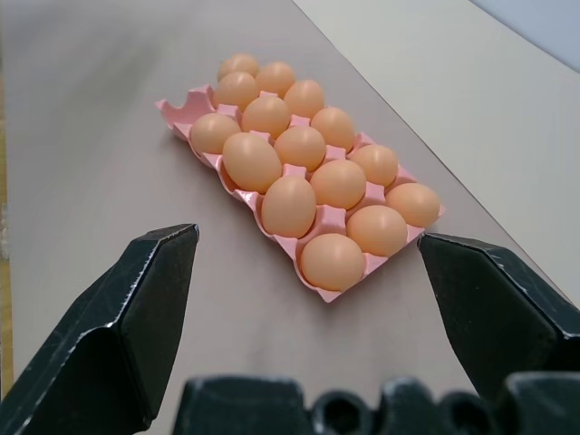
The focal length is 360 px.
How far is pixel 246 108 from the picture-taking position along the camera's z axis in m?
0.318

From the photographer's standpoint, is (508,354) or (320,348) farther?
(320,348)

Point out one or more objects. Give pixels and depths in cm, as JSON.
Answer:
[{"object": "carton", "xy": [185, 109], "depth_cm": 33.4}]

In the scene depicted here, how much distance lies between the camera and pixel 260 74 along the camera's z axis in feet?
1.169

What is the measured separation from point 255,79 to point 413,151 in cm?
18.1

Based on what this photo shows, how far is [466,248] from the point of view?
0.079 meters

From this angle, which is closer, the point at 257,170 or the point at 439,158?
the point at 257,170

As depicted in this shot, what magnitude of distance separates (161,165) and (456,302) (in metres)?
0.277

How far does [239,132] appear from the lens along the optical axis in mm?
302

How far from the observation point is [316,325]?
0.237m

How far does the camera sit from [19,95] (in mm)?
341

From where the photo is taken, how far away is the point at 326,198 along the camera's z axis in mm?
269

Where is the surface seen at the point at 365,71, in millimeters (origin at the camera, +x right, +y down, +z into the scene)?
(105, -190, 468)

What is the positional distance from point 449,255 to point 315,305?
0.170 metres

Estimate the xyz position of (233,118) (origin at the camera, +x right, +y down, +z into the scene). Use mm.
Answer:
(-46, -86, 316)

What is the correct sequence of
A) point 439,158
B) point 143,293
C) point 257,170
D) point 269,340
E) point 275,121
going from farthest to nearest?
point 439,158 → point 275,121 → point 257,170 → point 269,340 → point 143,293

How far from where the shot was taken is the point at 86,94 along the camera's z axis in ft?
1.160

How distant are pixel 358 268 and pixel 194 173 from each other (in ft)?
0.544
